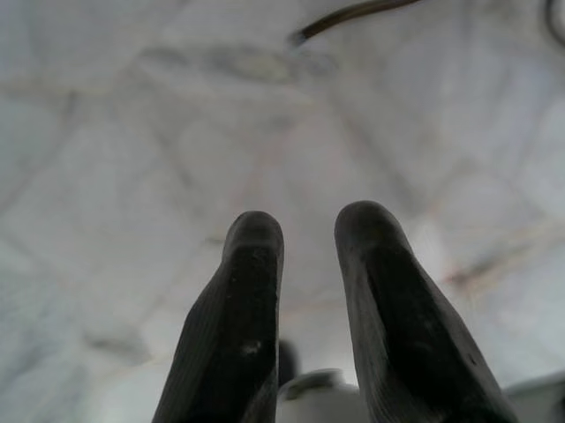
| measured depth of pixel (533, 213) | 740 millimeters |
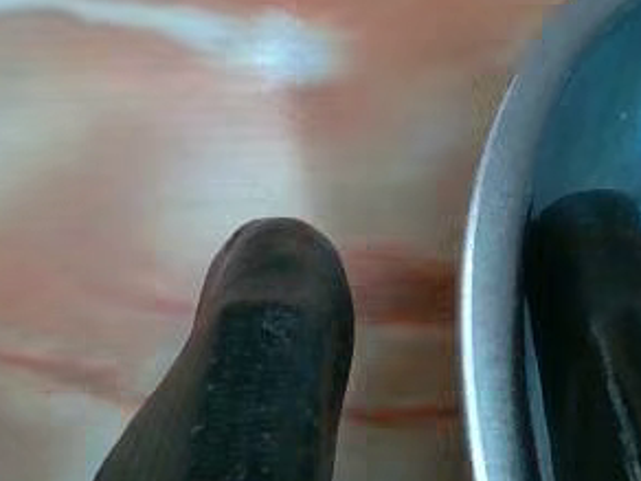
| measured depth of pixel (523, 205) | 96 millimeters |
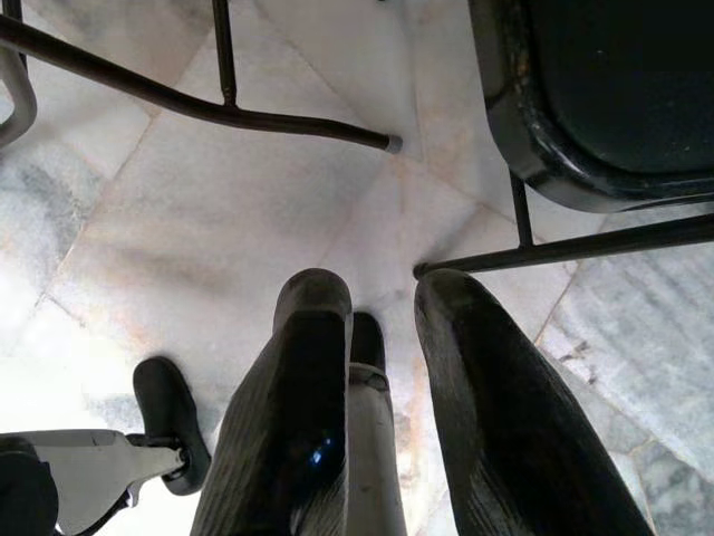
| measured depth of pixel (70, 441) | 376 millimeters |
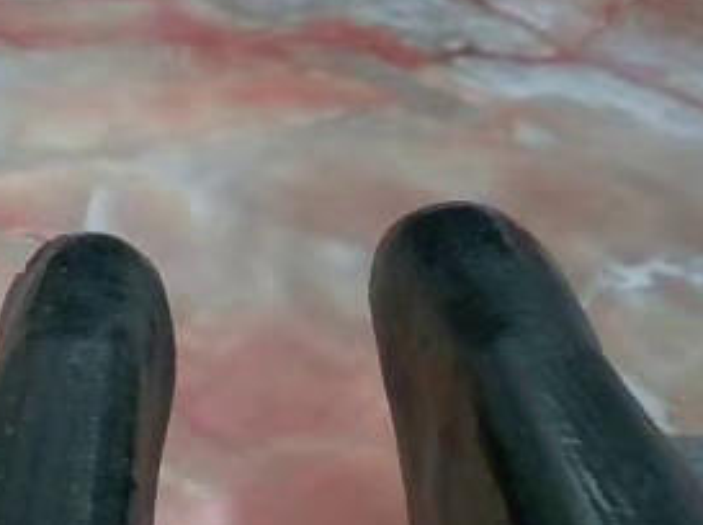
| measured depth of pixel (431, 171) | 389 millimeters |
